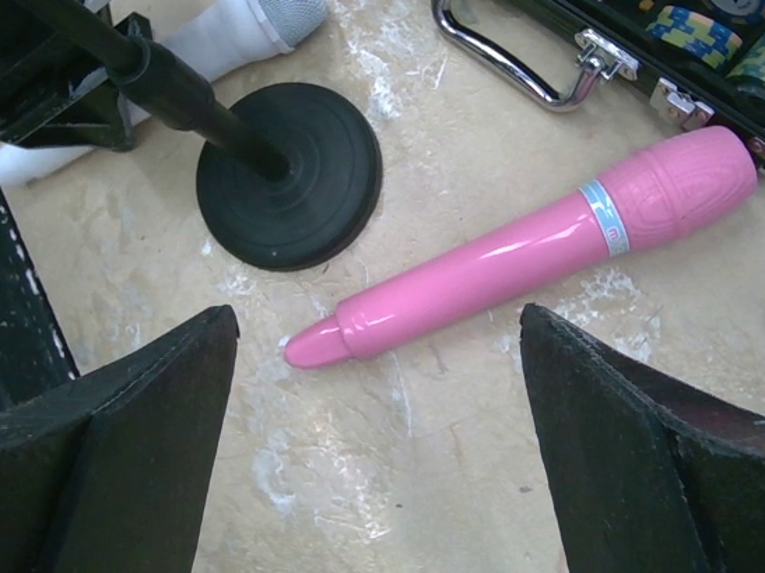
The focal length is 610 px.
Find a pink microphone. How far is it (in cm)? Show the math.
Pixel: (676, 187)
Endpoints: (313, 368), (747, 151)
Size in the image = √((747 − 313)² + (368 − 151)²) = 485 px
Actual size ≈ 22.4 cm
Distance = focal length × actual size / size in the image = 610 × 22.4 / 485 = 28.2 cm
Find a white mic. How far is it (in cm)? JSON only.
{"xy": [263, 14], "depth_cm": 32.9}
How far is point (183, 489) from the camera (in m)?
0.114
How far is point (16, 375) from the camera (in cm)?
36.9
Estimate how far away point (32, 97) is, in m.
0.294
